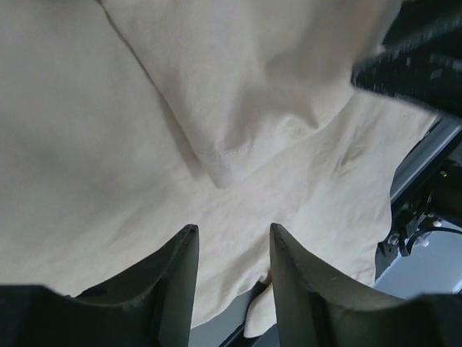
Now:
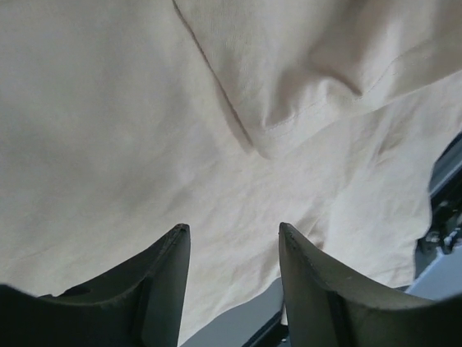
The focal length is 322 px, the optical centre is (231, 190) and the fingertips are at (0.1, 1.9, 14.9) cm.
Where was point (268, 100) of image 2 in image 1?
[220, 123]
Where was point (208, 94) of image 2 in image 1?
[153, 113]
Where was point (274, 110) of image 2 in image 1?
[229, 133]
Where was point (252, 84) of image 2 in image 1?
[201, 107]
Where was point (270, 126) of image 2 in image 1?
[221, 151]
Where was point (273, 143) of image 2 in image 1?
[223, 171]
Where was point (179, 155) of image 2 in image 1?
[126, 177]
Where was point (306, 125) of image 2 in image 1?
[260, 155]
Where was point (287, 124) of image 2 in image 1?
[240, 152]
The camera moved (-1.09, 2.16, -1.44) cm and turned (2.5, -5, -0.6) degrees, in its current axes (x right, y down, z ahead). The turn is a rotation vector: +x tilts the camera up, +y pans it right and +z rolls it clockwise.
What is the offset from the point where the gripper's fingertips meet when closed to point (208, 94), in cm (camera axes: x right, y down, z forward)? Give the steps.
Same point in image 1: (153, 113)
Lens distortion: small
With the camera's turn undone = (153, 113) rotated by (-2.5, 5, 0.6) degrees = (184, 128)
Disparity in y = 128 - 94 = 34 px
Pixels from centre = 128 - 190 = -62 px
Depth = (focal length * move down - pixels from centre * move ahead) / disparity = (322 * 2.16 - (-62) * (-1.44)) / 34 = (695.52 - 89.28) / 34 = 606.24 / 34 = 17.8 cm
Right of the camera = (x - centre x) * depth / focal length = (208 - 231) * 17.8 / 322 = -1.3 cm
Down from the camera = (y - centre y) * depth / focal length = (94 - 190) * 17.8 / 322 = -5.3 cm
From the fingertips = (right, down, depth) - fingertips = (-1.3, -5.3, 17.8) - (0.1, 1.9, 14.9) = (-1.4, -7.2, 2.9) cm
Would closing now pinch that exact spot? no
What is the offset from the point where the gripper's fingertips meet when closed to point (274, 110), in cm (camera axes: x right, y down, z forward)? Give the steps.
Same point in image 1: (229, 133)
Lens distortion: small
With the camera's turn undone = (229, 133) rotated by (-2.5, 5, 0.6) degrees = (258, 147)
Disparity in y = 147 - 110 = 37 px
Pixels from centre = 147 - 190 = -43 px
Depth = (focal length * move down - pixels from centre * move ahead) / disparity = (322 * 2.16 - (-43) * (-1.44)) / 37 = (695.52 - 61.92) / 37 = 633.6 / 37 = 17.1 cm
Right of the camera = (x - centre x) * depth / focal length = (274 - 231) * 17.1 / 322 = 2.3 cm
Down from the camera = (y - centre y) * depth / focal length = (110 - 190) * 17.1 / 322 = -4.2 cm
From the fingertips = (right, down, depth) - fingertips = (2.3, -4.2, 17.1) - (0.1, 1.9, 14.9) = (2.2, -6.1, 2.2) cm
Would closing now pinch that exact spot? no
